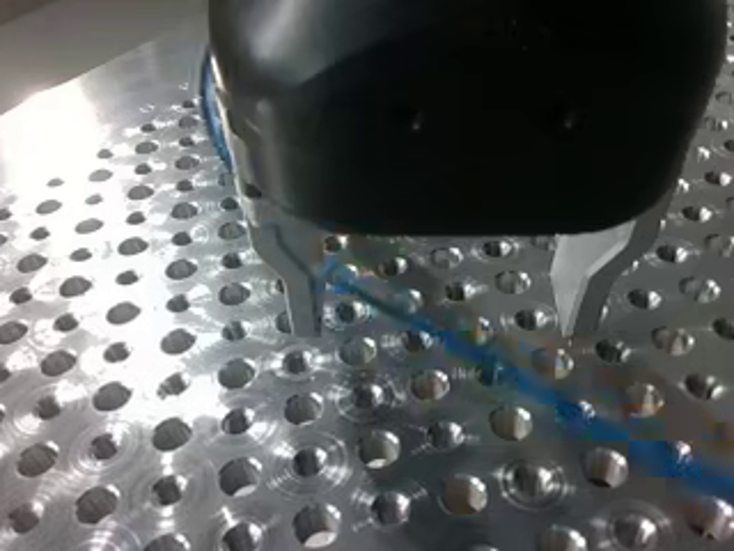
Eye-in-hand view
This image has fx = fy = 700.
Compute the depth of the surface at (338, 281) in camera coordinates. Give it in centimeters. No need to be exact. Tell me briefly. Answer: Looks like 19 cm.
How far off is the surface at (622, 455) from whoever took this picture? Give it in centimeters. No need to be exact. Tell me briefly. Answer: The camera is 14 cm from the surface at (622, 455).
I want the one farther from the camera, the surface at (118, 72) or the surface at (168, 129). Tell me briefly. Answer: The surface at (118, 72) is deeper.
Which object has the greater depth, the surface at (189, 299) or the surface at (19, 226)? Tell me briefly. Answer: The surface at (19, 226) is further.
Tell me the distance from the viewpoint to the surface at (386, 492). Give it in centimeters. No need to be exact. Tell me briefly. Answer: Somewhere near 14 cm.
